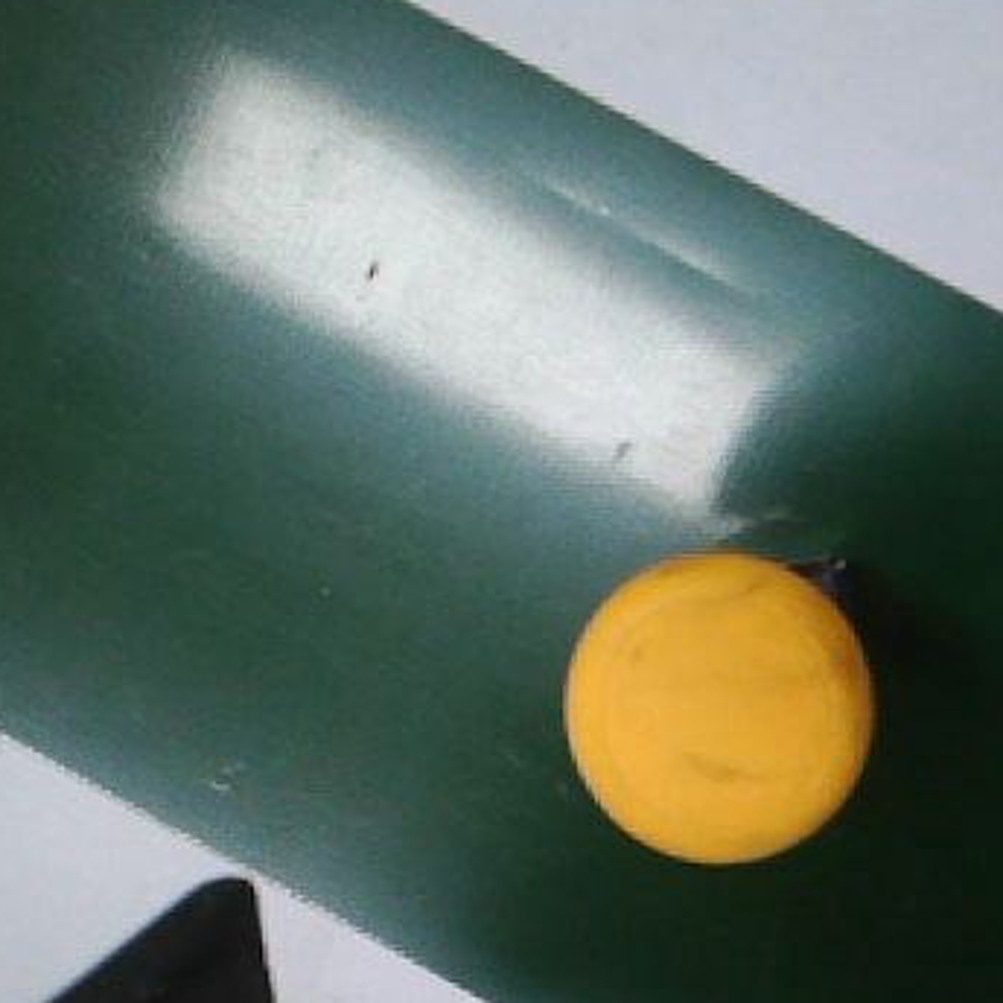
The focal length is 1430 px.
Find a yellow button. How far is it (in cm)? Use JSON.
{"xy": [718, 686], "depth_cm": 15.2}
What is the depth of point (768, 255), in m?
0.241
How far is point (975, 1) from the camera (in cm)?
30.4
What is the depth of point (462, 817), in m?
0.252
